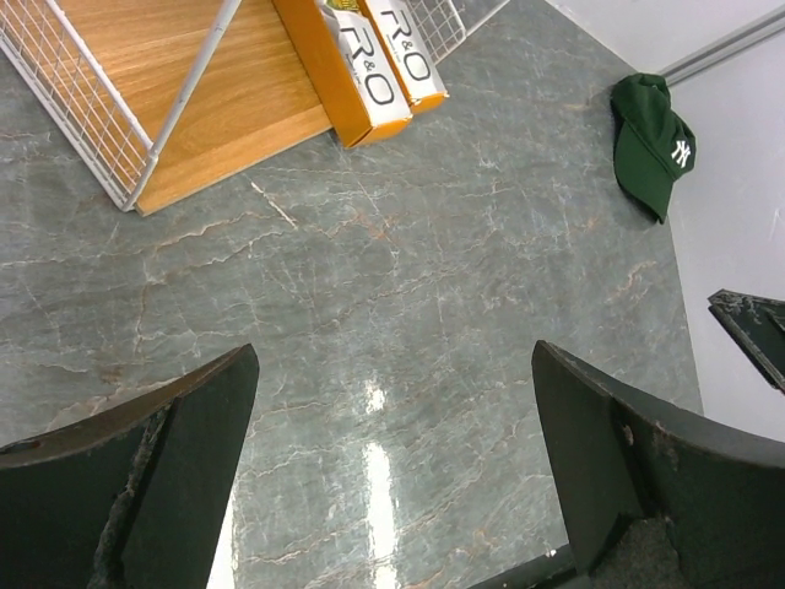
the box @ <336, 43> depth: 346 millimeters.
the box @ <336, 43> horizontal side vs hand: Left.
